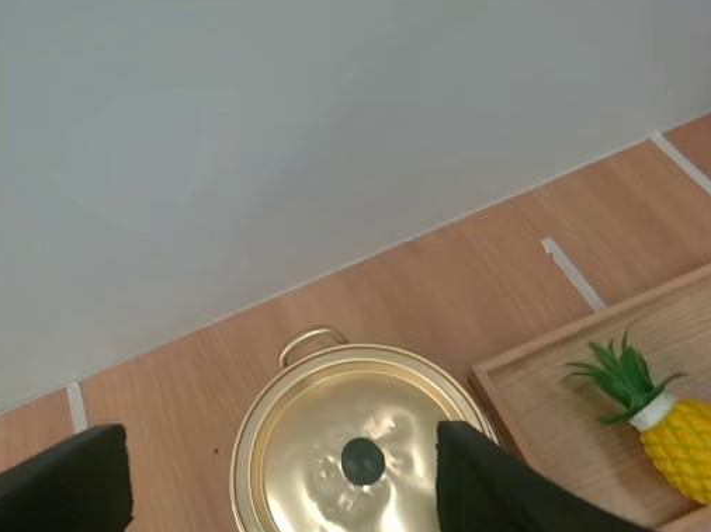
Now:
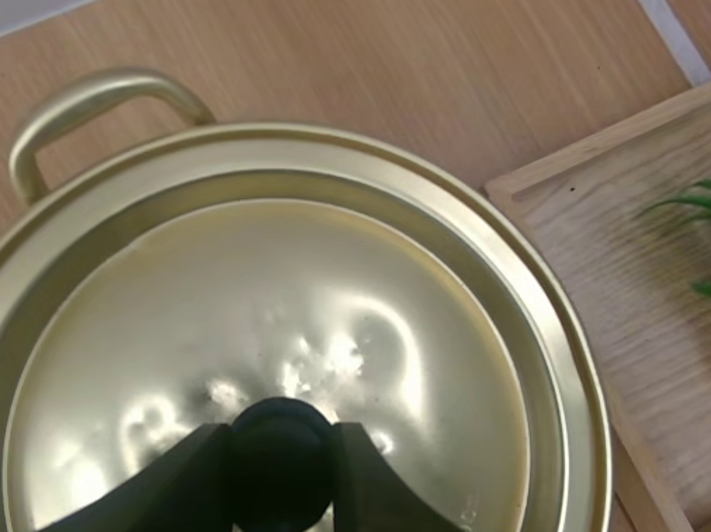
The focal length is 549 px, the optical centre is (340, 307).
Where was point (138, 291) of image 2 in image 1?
[317, 403]
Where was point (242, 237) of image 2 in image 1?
[356, 384]
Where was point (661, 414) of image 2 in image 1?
[579, 487]
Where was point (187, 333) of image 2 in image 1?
[334, 418]
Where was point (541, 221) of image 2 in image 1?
[508, 385]
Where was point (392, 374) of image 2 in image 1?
[406, 437]
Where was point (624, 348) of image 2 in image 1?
[556, 450]
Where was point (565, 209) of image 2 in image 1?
[521, 378]
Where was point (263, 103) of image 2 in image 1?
[370, 331]
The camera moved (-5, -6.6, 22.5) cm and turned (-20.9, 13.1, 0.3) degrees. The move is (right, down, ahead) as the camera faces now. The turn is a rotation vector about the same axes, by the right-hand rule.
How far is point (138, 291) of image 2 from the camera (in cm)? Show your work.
In image 1: (317, 403)
Lens distortion: small
With the camera's turn undone = (317, 403) rotated by (20.9, -13.1, -0.3) degrees = (186, 200)
Disparity in y = 200 - 291 = -91 px
Pixels from centre = 200 - 307 = -107 px
Depth = (focal length * move down - pixels from centre * move ahead) / disparity = (549 * (-6.6) - (-107) * 22.5) / (-91) = (-3623.4 - (-2407.5)) / (-91) = -1215.9 / (-91) = 13.4 cm
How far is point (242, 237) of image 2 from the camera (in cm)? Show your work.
In image 1: (356, 384)
Lens distortion: small
With the camera's turn undone = (356, 384) rotated by (20.9, -13.1, -0.3) degrees = (227, 180)
Disparity in y = 180 - 237 = -57 px
Pixels from centre = 180 - 307 = -127 px
Depth = (focal length * move down - pixels from centre * move ahead) / disparity = (549 * (-6.6) - (-127) * 22.5) / (-57) = (-3623.4 - (-2857.5)) / (-57) = -765.9 / (-57) = 13.4 cm
